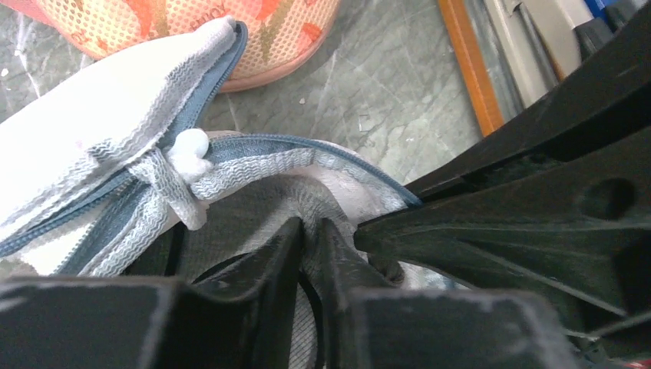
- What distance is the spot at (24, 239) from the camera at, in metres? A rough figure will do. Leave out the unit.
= 0.08
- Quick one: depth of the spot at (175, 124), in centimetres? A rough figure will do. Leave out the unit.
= 9
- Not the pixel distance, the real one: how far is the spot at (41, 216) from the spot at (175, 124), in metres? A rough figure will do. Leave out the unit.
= 0.04
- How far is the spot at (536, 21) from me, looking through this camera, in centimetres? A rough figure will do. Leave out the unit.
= 24
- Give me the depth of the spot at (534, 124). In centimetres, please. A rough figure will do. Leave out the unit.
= 8
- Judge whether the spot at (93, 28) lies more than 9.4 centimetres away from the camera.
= Yes.
